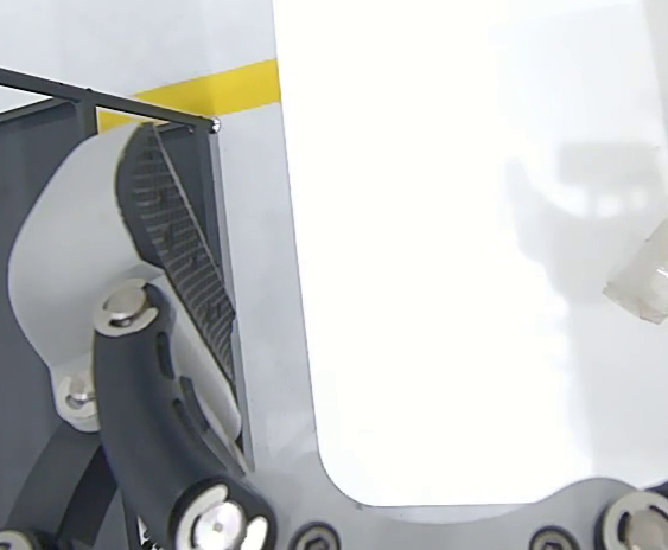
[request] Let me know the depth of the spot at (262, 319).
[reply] ~124.6 cm
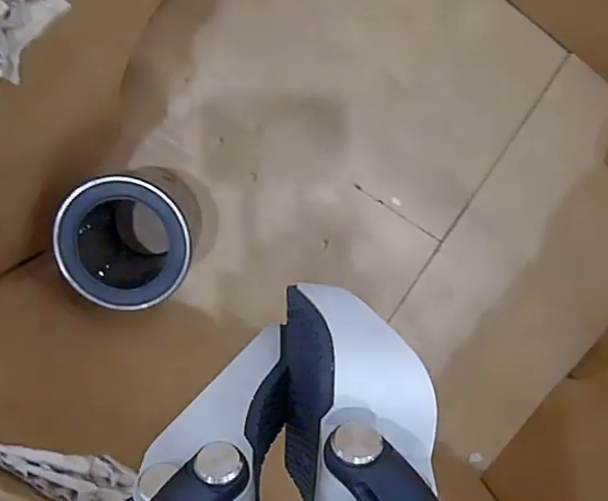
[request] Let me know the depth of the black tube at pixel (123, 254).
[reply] ~22.5 cm
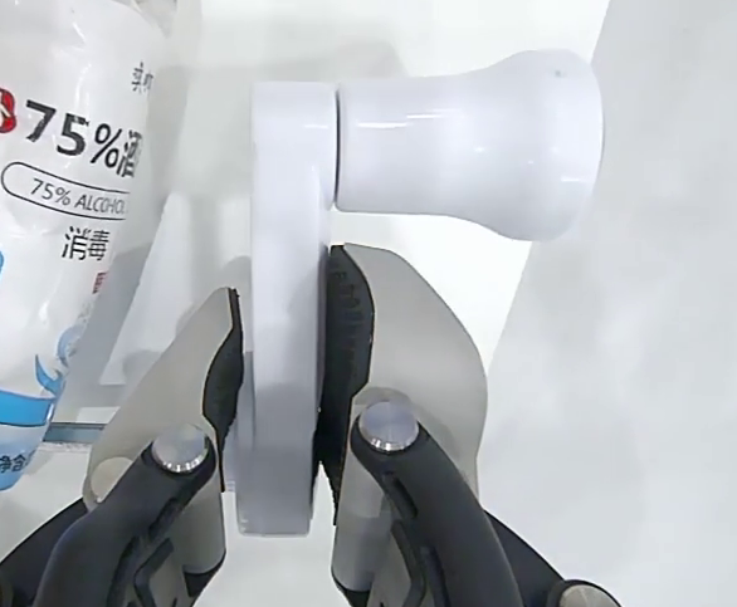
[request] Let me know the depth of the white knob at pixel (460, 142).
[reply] ~10.5 cm
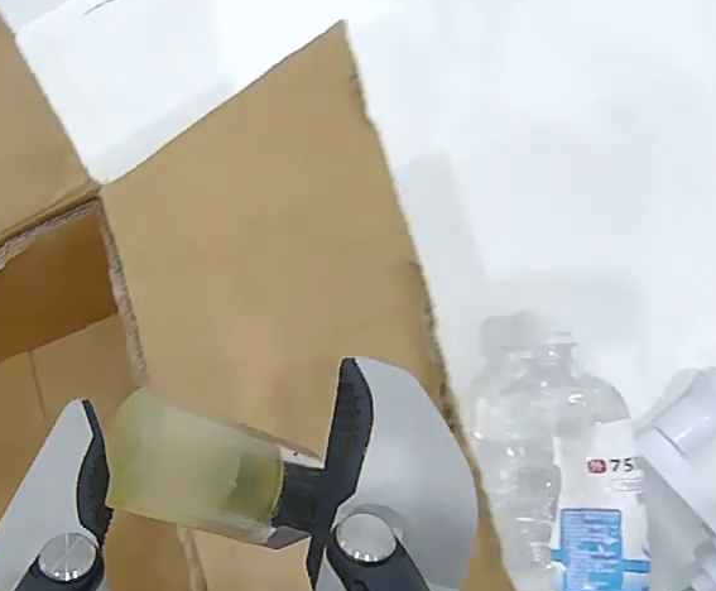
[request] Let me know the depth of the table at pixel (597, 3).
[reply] ~39.0 cm
